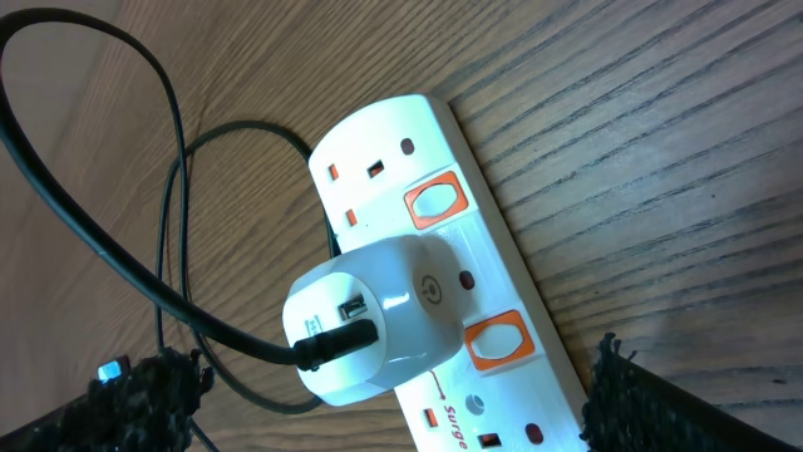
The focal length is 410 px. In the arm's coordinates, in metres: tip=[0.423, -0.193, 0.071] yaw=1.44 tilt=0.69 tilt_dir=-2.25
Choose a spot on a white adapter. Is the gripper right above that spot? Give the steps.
White adapter: at (378, 284)
Where the gripper would land: (494, 312)
Gap right in the picture ≈ -0.025 m
Gap up in the picture ≈ 0.013 m
Picture right, in the arm's axes = (cos(yaw), sin(yaw)) = (cos(1.44), sin(1.44)) = (0.130, 0.991)
Picture up, in the arm's axes = (-sin(yaw), cos(yaw)) = (-0.991, 0.130)
Move = gap right × picture right + gap up × picture up = -0.025 × (0.130, 0.991) + 0.013 × (-0.991, 0.130) = (-0.016, -0.023) m
New position = tip + move = (0.423, -0.193) + (-0.016, -0.023) = (0.407, -0.216) m
Length of the move = √((-0.016)² + (-0.023)²) = 0.028 m
Lined up (within 0.02 m)? 0.028 ≥ 0.02, so no
